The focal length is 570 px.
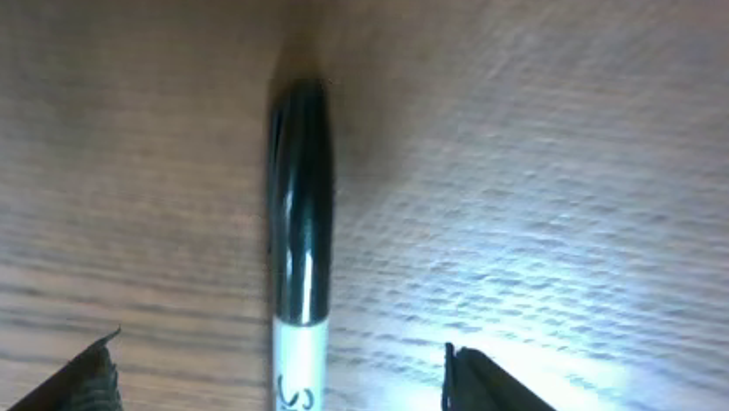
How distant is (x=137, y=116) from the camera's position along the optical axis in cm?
11.5

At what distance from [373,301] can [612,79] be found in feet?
0.225

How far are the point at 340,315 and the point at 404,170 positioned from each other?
0.039m

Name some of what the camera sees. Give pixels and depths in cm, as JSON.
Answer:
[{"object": "black-capped marker", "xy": [299, 257], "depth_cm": 11.5}]

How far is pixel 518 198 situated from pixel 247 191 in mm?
58

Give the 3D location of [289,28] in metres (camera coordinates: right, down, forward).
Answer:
(-0.015, -0.035, 0.110)

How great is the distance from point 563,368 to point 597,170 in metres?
0.049

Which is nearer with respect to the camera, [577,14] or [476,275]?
[577,14]

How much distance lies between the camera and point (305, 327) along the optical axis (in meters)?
0.122

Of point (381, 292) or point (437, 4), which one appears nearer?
point (437, 4)

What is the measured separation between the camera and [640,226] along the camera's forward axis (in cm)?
13.1

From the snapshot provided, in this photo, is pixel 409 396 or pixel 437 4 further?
pixel 409 396

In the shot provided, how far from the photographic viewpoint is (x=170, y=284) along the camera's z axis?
131 millimetres

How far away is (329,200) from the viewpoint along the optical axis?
11.4 centimetres

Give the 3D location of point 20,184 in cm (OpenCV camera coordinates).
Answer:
(-7.8, -0.4, 11.9)

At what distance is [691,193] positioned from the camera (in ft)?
0.420

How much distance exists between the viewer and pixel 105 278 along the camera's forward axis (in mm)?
129

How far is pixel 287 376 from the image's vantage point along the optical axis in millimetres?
128
